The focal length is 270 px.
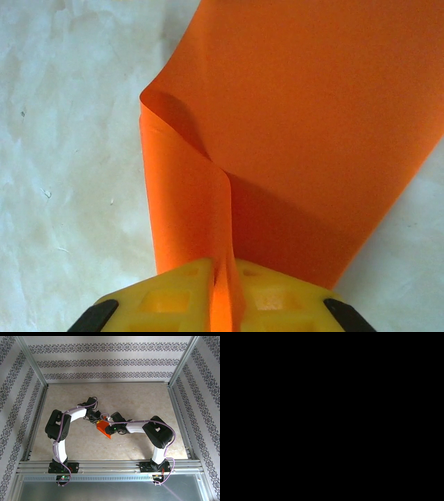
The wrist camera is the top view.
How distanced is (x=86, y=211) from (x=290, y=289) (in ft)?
0.337

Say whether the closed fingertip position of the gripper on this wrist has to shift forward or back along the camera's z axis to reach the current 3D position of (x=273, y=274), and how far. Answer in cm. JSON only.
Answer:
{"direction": "back", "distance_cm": 1.7}

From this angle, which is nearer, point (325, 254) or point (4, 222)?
point (325, 254)

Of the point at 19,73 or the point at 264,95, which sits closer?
the point at 264,95

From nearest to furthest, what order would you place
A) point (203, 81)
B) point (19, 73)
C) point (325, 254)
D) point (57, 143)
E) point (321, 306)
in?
point (321, 306), point (325, 254), point (203, 81), point (57, 143), point (19, 73)

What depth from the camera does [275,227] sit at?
0.088m

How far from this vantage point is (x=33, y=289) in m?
0.143

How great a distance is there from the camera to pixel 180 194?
0.104 m

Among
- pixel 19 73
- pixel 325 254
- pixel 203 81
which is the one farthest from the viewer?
pixel 19 73

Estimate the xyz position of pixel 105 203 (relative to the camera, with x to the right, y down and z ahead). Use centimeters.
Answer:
(-5.3, 1.6, 12.5)

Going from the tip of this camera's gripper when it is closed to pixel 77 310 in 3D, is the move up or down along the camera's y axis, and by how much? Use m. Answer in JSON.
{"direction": "down", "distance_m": 0.031}

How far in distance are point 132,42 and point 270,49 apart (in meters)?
0.070

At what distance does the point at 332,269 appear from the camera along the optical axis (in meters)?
0.080

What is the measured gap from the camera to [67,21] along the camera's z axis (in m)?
0.152

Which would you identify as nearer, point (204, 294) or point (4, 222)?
point (204, 294)

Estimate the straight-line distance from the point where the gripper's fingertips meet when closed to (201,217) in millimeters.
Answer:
21

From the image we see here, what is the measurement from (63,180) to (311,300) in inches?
5.13

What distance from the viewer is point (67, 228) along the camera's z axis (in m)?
0.135

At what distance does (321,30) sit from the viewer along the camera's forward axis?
86 millimetres

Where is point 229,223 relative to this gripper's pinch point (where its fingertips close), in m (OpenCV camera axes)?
(0.002, -0.017, 0.001)

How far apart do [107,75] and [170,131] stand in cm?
5.2

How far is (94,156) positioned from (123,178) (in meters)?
0.023

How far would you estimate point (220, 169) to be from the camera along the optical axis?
0.321 feet

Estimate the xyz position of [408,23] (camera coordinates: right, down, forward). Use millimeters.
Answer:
(52, -41, 76)

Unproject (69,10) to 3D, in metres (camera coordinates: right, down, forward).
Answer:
(-0.086, -0.090, 0.152)

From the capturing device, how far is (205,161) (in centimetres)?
10.1

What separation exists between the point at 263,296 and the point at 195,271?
0.069ft
